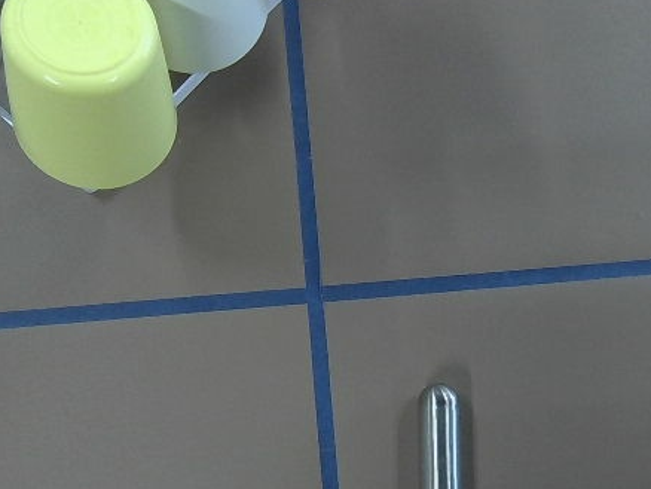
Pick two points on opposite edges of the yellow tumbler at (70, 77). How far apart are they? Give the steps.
Real size ≈ 6.2 cm
Edges: (8, 89), (163, 61)
Apparent size = √((163 - 8)² + (89 - 61)²) = 158 px
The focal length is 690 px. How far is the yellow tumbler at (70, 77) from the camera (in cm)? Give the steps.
Distance from the camera = focal length × real size / apparent size = 690 × 6.2 / 158 = 27.1 cm
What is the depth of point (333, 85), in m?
0.42
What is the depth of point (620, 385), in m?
0.42
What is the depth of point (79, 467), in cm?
40.4
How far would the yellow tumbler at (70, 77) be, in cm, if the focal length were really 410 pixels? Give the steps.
Distance from the camera = focal length × real size / apparent size = 410 × 6.2 / 158 = 16.1 cm
